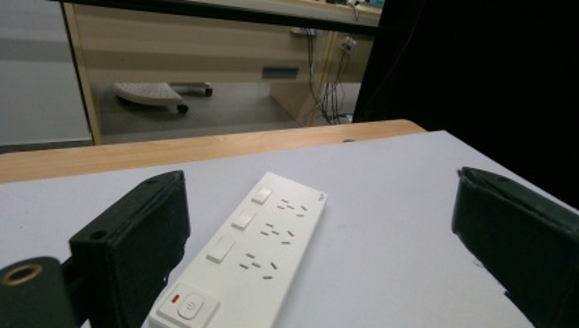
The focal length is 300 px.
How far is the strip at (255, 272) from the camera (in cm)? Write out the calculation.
Real size ≈ 8.8 cm
Edge pixels: (213, 236), (284, 298)
Apparent size = √((284 − 213)² + (298 − 236)²) = 94 px
Depth = focal length × real size / apparent size = 300 × 8.8 / 94 = 28.1 cm
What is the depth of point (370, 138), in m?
0.628
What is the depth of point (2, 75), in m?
1.090
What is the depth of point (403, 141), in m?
0.596
